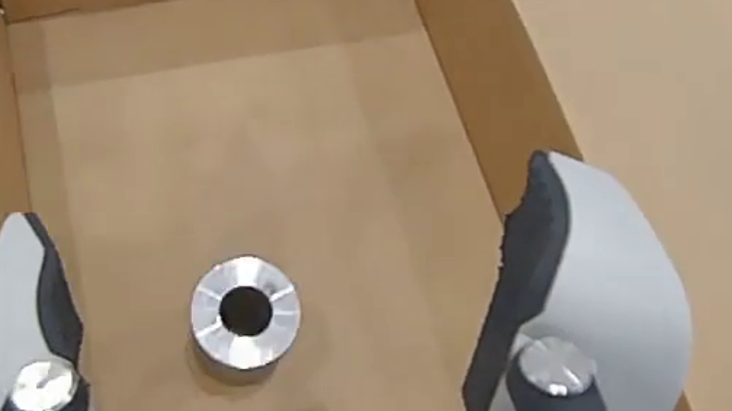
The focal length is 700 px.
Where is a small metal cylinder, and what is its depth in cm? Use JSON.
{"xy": [244, 307], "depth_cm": 24.6}
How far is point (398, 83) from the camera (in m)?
0.339
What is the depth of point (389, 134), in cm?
32.8
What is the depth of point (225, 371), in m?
0.245
